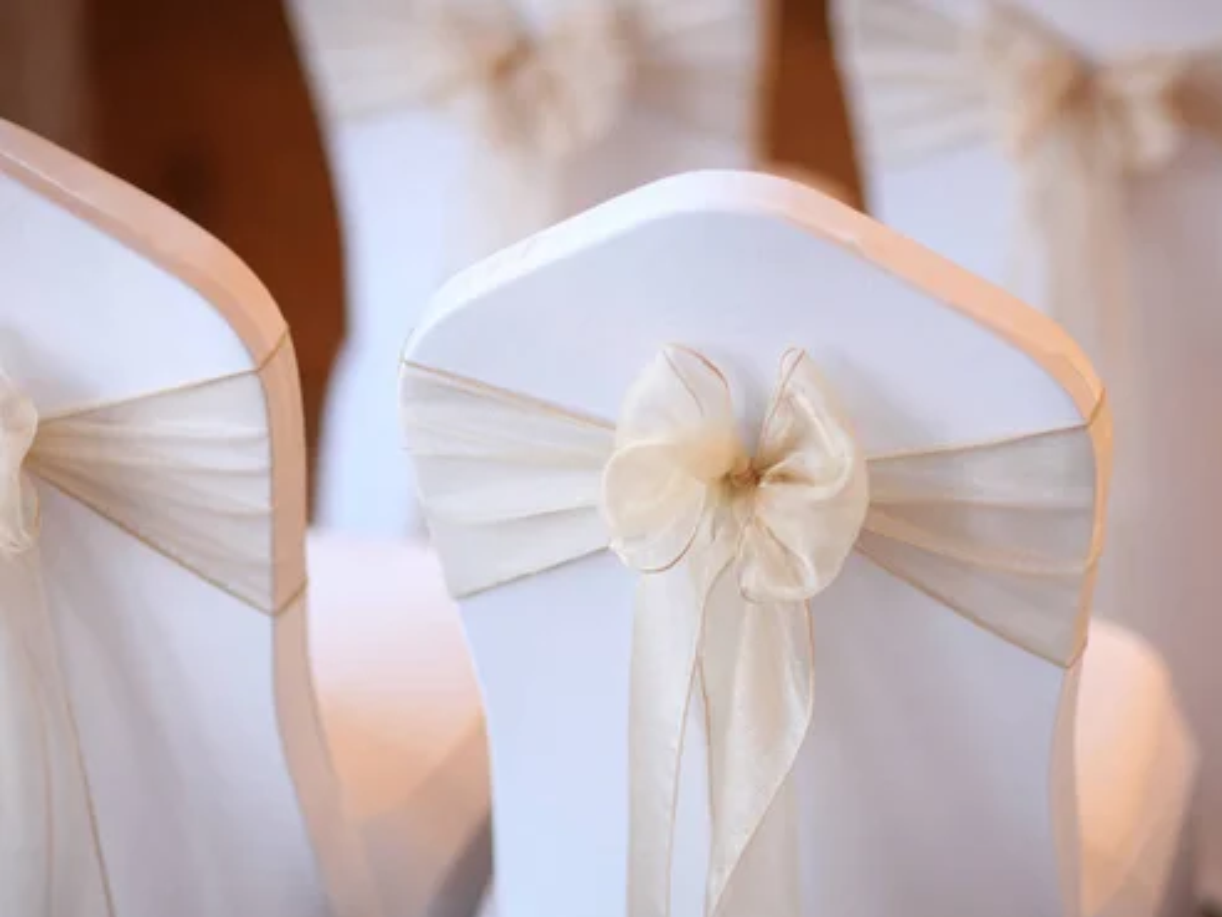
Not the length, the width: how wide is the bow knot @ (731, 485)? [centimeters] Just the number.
16
